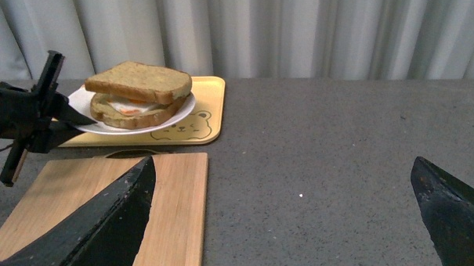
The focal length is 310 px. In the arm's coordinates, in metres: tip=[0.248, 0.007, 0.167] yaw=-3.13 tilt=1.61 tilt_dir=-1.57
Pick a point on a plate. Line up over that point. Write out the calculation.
Plate: pixel (182, 113)
Going straight down, the gripper lands: below the image
Gap right in the image: about -0.121 m
Gap up in the image: about 0.339 m
Image right, in the arm's axes = (cos(yaw), sin(yaw)) = (cos(-3.13), sin(-3.13)) = (-1.000, -0.012)
Image up, in the arm's axes = (-sin(yaw), cos(yaw)) = (0.012, -1.000)
Move = gap right * image right + gap up * image up = -0.121 * (-1.000, -0.012) + 0.339 * (0.012, -1.000) = (0.125, -0.338) m
New position = tip + move = (0.248, 0.007) + (0.125, -0.338) = (0.373, -0.331) m
Distance to move = sqrt(0.125^2 + (-0.338)^2) = 0.360 m
Lined up to begin with (within 0.02 m)? 0.360 >= 0.02, so no
